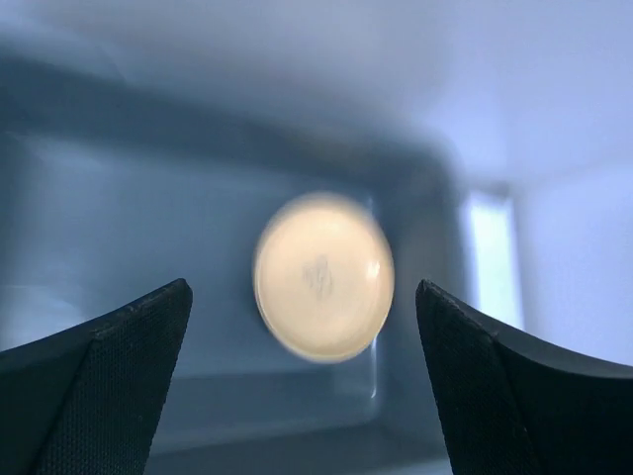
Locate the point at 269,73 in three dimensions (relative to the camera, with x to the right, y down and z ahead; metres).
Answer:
(-0.046, -0.165, 0.382)

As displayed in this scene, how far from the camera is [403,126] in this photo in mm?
483

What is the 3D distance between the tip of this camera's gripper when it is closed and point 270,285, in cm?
32.9

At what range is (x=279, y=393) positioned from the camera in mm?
472

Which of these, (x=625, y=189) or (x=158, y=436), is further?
(x=625, y=189)

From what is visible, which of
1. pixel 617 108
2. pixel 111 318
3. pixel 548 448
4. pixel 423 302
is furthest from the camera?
pixel 617 108

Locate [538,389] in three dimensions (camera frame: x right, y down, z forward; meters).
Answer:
(0.038, 0.025, 0.066)

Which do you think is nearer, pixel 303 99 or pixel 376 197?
pixel 303 99

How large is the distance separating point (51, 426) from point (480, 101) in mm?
490

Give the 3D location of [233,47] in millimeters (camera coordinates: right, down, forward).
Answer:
(-77, -179, 357)

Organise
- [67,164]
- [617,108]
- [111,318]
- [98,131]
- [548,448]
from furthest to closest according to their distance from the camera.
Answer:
1. [617,108]
2. [67,164]
3. [98,131]
4. [111,318]
5. [548,448]

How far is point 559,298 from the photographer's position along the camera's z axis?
0.684 m

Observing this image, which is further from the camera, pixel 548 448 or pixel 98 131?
pixel 98 131

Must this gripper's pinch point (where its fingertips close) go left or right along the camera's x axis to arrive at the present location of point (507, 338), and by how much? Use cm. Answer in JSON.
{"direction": "right", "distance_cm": 5.0}

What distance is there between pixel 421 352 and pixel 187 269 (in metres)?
0.305

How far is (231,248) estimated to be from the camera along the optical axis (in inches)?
18.92

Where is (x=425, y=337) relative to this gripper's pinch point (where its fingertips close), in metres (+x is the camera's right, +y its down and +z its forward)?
(0.044, 0.017, -0.016)

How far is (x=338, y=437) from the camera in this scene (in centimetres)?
46.1

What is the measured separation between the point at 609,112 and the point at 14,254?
2.211 ft

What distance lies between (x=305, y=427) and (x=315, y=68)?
0.412m

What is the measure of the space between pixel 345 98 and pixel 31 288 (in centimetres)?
37.2

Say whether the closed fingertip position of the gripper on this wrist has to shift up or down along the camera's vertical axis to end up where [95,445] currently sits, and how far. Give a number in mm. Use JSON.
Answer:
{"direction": "down", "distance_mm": 29}

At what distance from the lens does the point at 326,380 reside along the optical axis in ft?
1.663

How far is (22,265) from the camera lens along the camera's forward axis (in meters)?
0.370

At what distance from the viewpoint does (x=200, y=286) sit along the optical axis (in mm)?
454

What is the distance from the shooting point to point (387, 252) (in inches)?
21.67

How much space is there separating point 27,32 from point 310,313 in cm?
38.8
